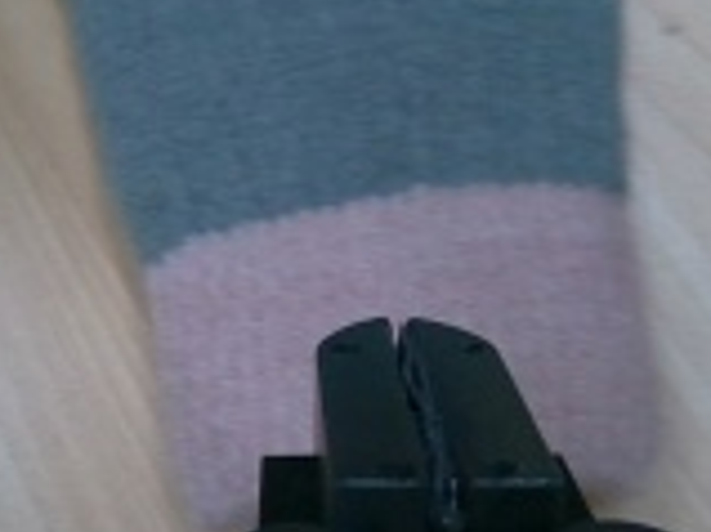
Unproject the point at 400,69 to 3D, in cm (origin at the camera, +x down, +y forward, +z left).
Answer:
(-3.7, 18.6, -0.8)

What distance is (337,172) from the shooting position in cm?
17.9

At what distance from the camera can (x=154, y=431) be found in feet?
0.577

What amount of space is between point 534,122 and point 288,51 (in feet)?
0.162

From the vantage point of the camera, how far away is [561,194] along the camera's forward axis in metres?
0.175

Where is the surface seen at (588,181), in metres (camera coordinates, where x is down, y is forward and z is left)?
(-0.015, 0.176, -0.041)

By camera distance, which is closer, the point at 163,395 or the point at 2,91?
the point at 163,395

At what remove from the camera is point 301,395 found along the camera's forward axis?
6.66 inches

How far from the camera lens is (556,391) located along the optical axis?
16.5 centimetres

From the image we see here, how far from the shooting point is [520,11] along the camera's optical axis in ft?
0.625

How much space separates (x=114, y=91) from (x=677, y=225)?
111 mm

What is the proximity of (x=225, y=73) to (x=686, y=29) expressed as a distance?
9.1 centimetres

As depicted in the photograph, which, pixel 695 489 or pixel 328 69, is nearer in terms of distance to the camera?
pixel 695 489

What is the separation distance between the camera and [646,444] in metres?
0.167

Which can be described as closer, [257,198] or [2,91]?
[257,198]

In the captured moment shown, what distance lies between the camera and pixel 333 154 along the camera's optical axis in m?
0.181

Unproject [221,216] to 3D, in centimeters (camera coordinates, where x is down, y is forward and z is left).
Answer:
(-0.9, 18.0, 2.5)

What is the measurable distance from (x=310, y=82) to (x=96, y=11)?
49 millimetres

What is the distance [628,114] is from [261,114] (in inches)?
2.76

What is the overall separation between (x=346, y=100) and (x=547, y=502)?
0.396 feet

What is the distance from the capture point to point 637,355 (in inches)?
6.71
